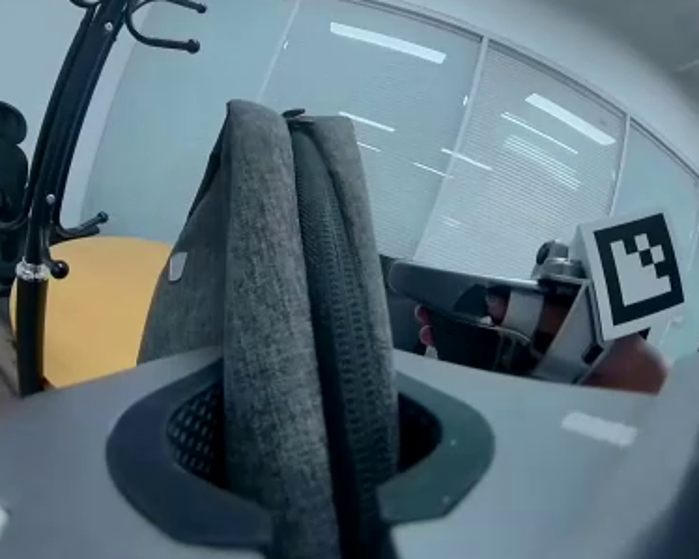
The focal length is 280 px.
Prompt: Give the depth of the surface at (169, 53) relative to the camera. [millimetres] Reply in plain English.
Response: From the lens, the surface at (169, 53) is about 1129 millimeters away.

Prompt: From the camera, how far is the surface at (449, 169) (millimetres)? Reply in plain English.
Response: The surface at (449, 169) is at a depth of 1357 millimeters.

Prompt: Are the camera and the surface at (445, 12) separated by more than 2000 millimeters?
Response: no

Prompt: Less than 30 millimeters from the camera: is that where the surface at (292, 393) is?
Response: no

Prompt: From the camera, how far is the surface at (473, 42) (millimetres)? Reply in plain English.
Response: In camera coordinates, the surface at (473, 42) has a depth of 1162 millimeters.

Prompt: Find the depth of the surface at (292, 266). [millimetres] Reply in plain English.
Response: Looking through the camera, the surface at (292, 266) is about 85 millimeters away.

